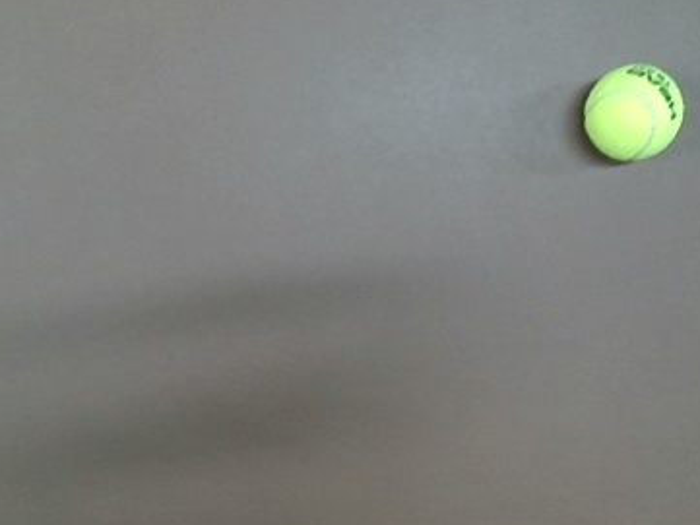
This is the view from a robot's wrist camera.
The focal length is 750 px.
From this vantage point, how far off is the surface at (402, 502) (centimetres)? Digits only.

60.9

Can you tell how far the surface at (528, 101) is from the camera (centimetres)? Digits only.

57.0

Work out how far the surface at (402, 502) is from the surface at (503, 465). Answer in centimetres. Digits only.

8.8

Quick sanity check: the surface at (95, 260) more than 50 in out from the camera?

no

